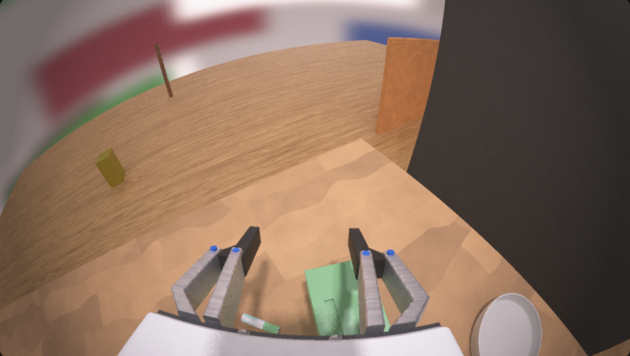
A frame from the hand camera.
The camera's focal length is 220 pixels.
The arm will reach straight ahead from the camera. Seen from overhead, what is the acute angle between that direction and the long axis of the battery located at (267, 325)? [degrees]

72

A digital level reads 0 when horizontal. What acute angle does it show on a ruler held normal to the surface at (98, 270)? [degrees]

90

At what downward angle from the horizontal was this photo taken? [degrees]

44

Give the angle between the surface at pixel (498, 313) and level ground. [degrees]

0

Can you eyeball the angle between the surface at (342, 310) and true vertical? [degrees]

89

